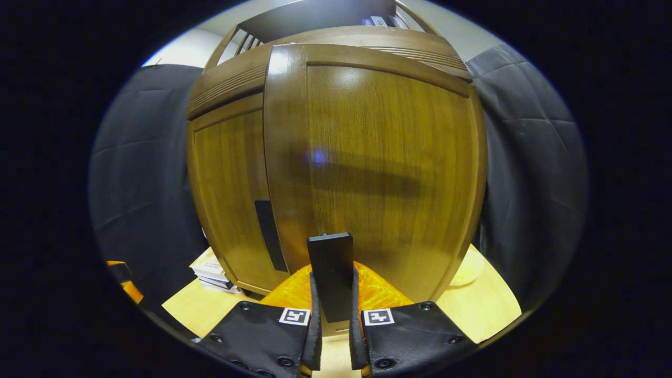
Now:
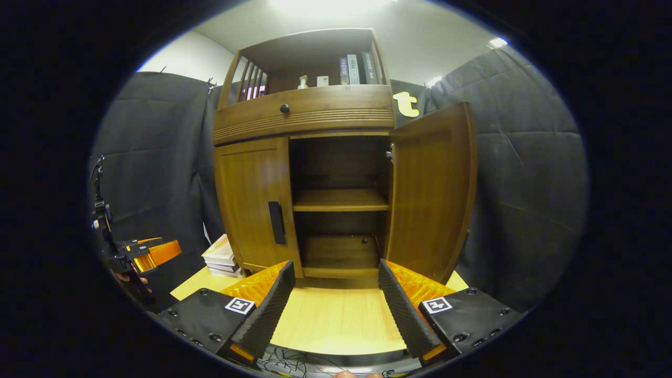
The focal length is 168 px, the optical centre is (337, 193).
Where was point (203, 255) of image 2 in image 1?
[192, 265]
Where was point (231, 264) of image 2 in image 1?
[224, 280]
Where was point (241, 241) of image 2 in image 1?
[228, 253]
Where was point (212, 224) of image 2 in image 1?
hidden
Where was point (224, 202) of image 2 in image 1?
[201, 200]
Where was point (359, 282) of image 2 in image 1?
hidden
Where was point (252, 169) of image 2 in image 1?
[231, 145]
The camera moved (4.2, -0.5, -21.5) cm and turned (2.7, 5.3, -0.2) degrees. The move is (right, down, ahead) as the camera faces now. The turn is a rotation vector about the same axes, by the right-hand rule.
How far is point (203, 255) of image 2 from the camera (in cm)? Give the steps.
In image 1: (192, 265)
Lens distortion: too large to triangulate
Depth by eye ~ 53.1 cm
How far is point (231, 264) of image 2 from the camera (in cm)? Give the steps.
In image 1: (224, 280)
Lens distortion: too large to triangulate
Depth by eye ~ 55.7 cm
